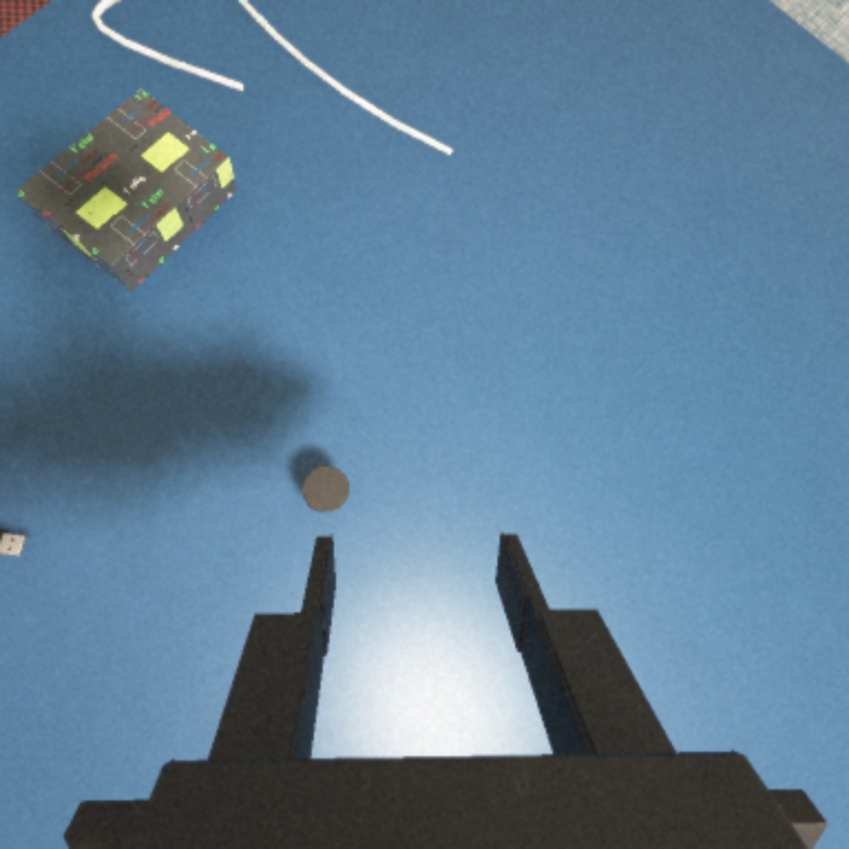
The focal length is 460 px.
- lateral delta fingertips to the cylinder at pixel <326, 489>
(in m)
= left by 0.048
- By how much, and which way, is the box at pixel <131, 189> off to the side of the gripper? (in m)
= left by 0.177
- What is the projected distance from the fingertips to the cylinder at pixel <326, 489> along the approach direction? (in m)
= 0.138
